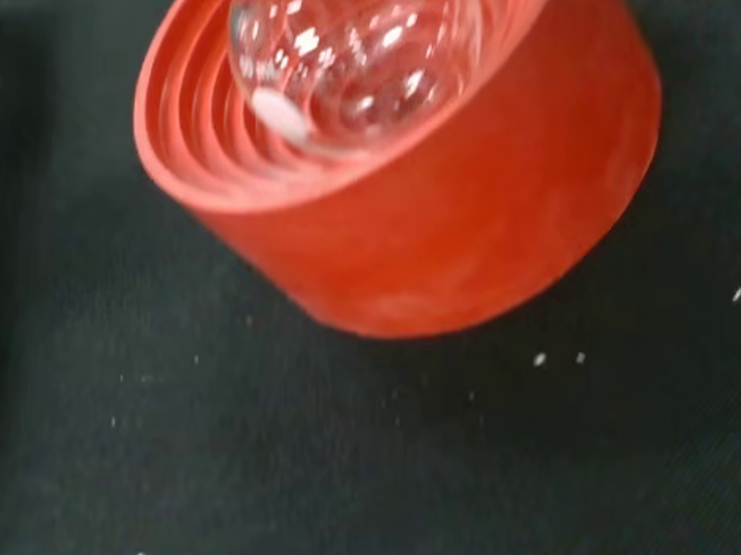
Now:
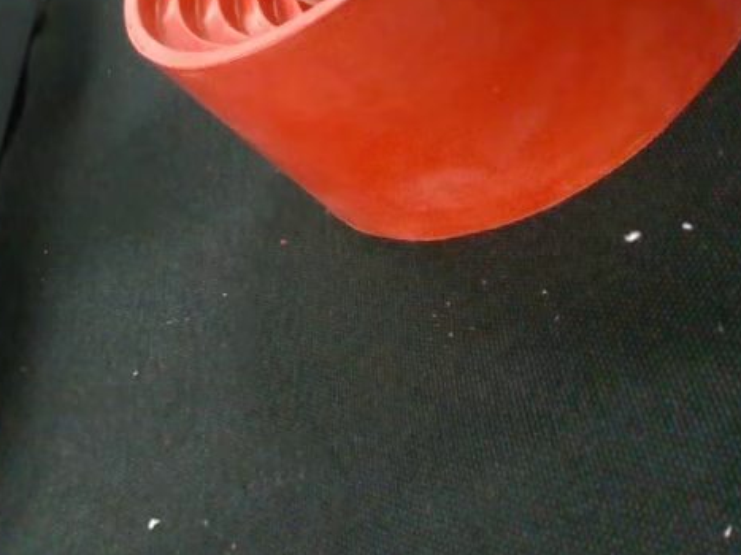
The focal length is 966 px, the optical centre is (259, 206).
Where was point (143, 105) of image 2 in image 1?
[107, 164]
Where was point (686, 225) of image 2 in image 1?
[581, 355]
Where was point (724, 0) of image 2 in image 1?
[614, 182]
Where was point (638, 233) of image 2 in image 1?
[544, 357]
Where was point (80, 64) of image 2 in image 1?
[37, 108]
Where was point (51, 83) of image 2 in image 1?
[8, 123]
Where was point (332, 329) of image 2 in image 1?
[295, 404]
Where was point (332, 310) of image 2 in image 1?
[295, 387]
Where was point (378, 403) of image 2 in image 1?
[336, 472]
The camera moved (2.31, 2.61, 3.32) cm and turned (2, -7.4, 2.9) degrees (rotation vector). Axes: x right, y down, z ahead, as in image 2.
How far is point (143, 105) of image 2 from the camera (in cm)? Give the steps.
Match in image 1: (107, 164)
Lens distortion: small
With the camera's turn undone = (107, 164) rotated by (-2, 7.4, -2.9) degrees = (232, 203)
Disparity in y = 203 - 105 = 98 px
Pixels from centre = 203 - 206 = -3 px
Depth = (focal length * move down - pixels from centre * move ahead) / disparity = (966 * 2.61 - (-3) * 3.32) / 98 = (2521.26 - (-9.96)) / 98 = 2531.22 / 98 = 25.8 cm
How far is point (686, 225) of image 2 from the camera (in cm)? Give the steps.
Match in image 1: (581, 355)
Lens distortion: small
With the camera's turn undone = (581, 355) rotated by (-2, 7.4, -2.9) degrees = (738, 378)
Disparity in y = 378 - 225 = 153 px
Pixels from centre = 378 - 206 = 172 px
Depth = (focal length * move down - pixels from centre * move ahead) / disparity = (966 * 2.61 - 172 * 3.32) / 153 = (2521.26 - 571.04) / 153 = 1950.22 / 153 = 12.7 cm
